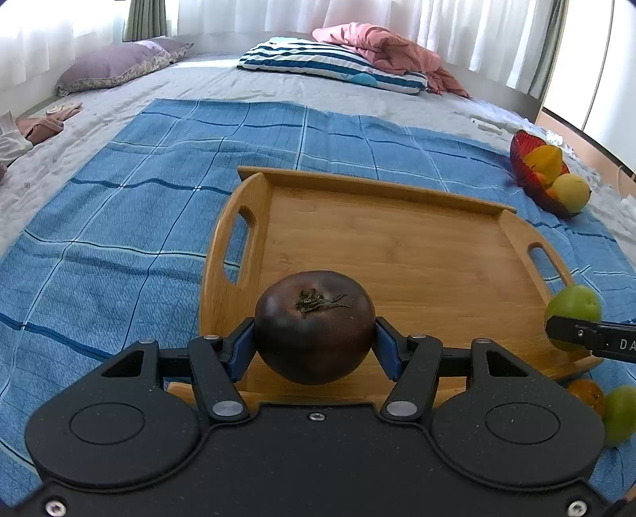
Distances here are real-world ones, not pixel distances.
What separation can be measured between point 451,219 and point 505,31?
170.5 centimetres

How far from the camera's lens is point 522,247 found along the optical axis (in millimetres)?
302

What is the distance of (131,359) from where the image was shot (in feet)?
0.256

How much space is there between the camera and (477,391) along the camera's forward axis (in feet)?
0.199

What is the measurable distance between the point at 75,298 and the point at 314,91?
2.508ft

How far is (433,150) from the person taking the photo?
0.504m

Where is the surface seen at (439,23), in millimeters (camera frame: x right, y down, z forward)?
(650, -1201, 1125)

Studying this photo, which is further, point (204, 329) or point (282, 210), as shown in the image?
point (282, 210)

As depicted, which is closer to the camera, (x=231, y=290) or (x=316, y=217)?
(x=231, y=290)

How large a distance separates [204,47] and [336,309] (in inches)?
66.06

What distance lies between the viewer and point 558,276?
0.950 feet

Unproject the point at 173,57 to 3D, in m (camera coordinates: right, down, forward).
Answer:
(-0.674, -0.905, 1.055)

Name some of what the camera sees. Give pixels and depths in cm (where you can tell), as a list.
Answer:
- orange fruit [587,394]
- green fruit [620,414]
- bare wooden tray [398,247]: 27.9 cm
- dark tomato [314,326]: 12.3 cm

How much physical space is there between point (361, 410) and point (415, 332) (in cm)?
16.8

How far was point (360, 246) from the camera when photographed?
27.2cm

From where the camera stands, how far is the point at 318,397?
16.1cm

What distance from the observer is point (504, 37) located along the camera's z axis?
3.633 feet

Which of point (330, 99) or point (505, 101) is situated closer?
point (330, 99)
